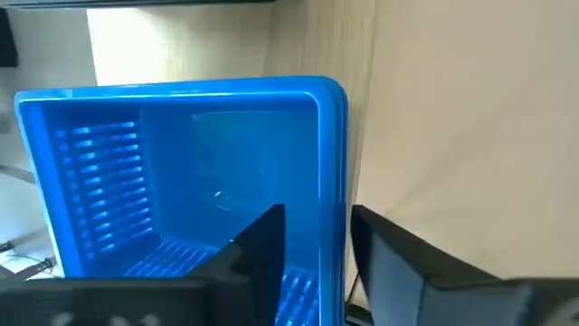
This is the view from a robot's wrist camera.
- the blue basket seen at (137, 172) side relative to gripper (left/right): left
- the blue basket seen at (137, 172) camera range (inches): 8
